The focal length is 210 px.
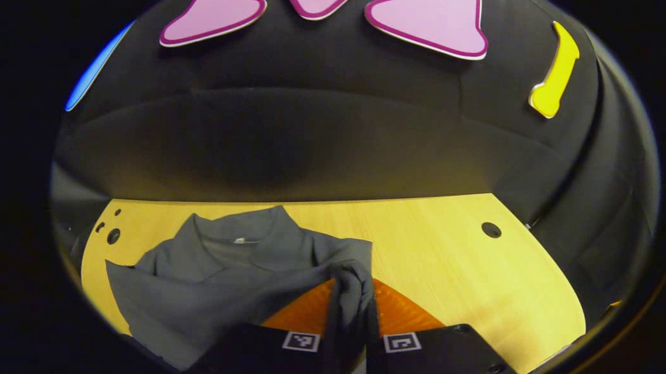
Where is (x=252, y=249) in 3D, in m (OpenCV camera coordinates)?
(-0.126, 0.108, 0.286)

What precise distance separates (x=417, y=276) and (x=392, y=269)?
4.1 centimetres

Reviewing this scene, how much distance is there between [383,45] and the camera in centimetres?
15.3

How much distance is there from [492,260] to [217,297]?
0.45 metres

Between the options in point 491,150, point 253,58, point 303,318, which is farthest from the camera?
point 491,150

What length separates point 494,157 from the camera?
0.31m

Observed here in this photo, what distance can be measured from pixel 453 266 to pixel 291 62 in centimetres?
38.0

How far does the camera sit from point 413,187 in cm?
34.9

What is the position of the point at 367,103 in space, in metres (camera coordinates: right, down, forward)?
(0.036, -0.108, 0.212)

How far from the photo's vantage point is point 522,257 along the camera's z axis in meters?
0.26

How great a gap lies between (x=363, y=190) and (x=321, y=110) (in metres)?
0.17

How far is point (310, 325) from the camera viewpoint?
0.08 meters

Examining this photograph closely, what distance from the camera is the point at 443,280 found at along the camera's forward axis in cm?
24.4

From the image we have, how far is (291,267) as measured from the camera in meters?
0.27

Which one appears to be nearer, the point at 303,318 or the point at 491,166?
the point at 303,318

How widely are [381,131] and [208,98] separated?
0.22 meters

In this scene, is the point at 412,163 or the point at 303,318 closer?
the point at 303,318

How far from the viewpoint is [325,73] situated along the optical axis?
178mm

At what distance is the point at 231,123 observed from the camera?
0.688 feet

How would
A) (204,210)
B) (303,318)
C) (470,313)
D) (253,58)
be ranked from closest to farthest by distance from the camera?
(303,318)
(253,58)
(470,313)
(204,210)

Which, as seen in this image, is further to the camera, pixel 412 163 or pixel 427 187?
pixel 427 187

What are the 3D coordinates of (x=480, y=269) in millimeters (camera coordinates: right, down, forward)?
(243, 160, 252)

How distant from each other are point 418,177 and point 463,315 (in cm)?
26.7
